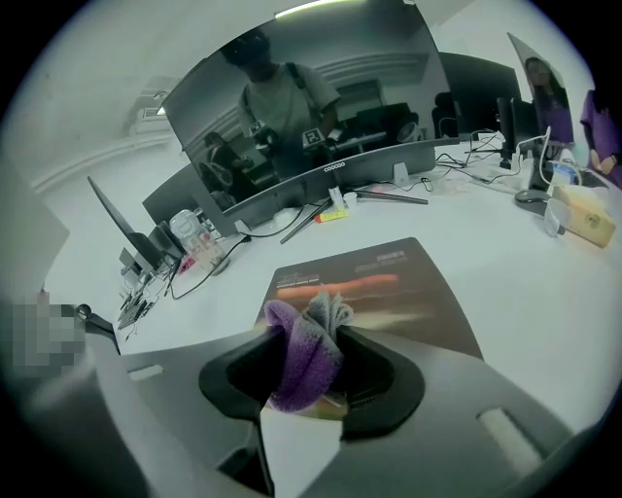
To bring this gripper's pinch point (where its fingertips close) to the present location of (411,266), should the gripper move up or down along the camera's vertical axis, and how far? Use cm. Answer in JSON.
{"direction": "up", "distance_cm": 3.4}

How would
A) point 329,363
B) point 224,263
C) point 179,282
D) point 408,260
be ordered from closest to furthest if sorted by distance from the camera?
point 329,363 → point 408,260 → point 224,263 → point 179,282

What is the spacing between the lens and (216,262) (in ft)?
1.13

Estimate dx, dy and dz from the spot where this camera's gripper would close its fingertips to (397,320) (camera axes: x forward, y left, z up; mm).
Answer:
(20, -93, -16)

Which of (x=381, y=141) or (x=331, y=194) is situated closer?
(x=381, y=141)

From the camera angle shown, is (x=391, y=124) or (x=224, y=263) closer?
(x=391, y=124)

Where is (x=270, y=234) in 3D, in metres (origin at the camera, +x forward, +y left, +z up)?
(0.408, 0.115, 0.047)

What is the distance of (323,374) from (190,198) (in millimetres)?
1095

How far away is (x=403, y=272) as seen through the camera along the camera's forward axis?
0.526 feet

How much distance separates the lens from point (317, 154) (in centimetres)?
26.8

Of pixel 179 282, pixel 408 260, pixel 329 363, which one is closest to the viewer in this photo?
pixel 329 363

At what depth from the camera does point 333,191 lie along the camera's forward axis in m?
0.33

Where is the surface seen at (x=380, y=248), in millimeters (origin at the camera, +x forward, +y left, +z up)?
(206, -103, 4)

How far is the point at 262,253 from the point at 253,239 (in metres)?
0.13

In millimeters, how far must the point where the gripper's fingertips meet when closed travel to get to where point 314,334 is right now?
20

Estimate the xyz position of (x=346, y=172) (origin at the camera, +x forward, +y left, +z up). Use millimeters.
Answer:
(384, -101, 225)

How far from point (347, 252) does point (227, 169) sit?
32.0cm

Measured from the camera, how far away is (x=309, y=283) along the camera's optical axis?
208mm

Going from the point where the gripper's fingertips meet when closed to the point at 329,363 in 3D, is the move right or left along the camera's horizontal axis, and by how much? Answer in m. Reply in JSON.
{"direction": "right", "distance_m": 0.019}

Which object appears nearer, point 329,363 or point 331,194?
point 329,363

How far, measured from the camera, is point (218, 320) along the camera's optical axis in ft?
0.73

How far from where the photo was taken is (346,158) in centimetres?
26.9

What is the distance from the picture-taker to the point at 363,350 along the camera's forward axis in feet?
0.23

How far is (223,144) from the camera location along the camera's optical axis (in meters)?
0.25

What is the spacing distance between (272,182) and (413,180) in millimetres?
380

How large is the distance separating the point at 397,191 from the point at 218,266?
50.4 centimetres

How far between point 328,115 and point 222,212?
1.132 feet
